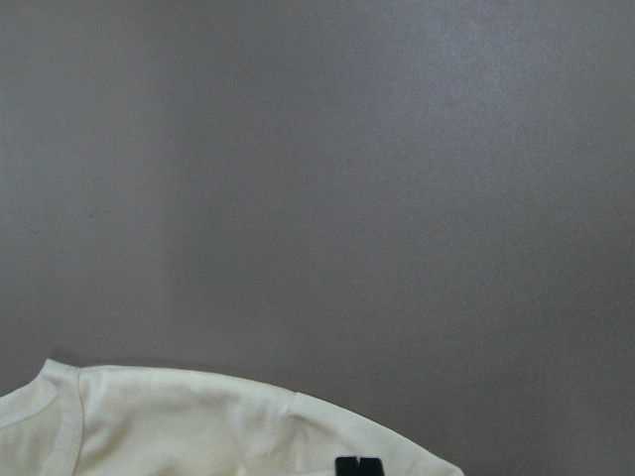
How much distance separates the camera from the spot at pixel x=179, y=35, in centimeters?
Around 26.1 centimeters.
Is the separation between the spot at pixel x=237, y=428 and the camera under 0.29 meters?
Yes.
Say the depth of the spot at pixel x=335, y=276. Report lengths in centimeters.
I'd say 22.0 centimeters.
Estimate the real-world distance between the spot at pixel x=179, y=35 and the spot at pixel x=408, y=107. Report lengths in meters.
It comes to 0.139 meters.
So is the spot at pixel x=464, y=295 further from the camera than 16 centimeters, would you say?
Yes.
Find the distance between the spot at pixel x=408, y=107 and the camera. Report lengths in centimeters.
About 22.5 centimeters.
